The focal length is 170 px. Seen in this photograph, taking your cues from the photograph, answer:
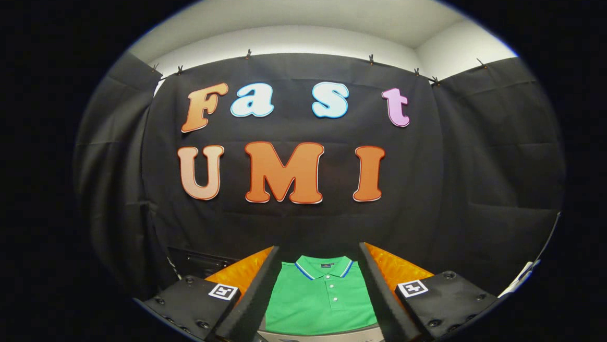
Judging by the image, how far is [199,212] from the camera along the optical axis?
0.688 metres

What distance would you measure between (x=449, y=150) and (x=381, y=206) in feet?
1.818

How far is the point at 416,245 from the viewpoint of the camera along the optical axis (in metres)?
0.706

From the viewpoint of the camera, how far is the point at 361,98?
0.681m

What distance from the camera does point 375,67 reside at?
0.683 meters

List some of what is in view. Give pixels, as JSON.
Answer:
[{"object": "pale box", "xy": [320, 341]}]

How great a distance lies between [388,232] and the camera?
2.290 feet

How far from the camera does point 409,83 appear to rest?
2.273ft

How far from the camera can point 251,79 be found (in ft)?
2.203

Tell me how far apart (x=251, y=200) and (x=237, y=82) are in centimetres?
64.7

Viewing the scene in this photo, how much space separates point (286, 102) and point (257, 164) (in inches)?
12.98

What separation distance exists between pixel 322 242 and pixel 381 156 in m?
0.513

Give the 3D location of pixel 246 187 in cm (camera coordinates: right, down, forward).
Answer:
(-24.3, 7.7, 68.3)

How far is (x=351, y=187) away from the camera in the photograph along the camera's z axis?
2.256 ft

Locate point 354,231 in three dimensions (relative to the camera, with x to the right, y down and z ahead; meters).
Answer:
(0.229, 0.316, 0.692)
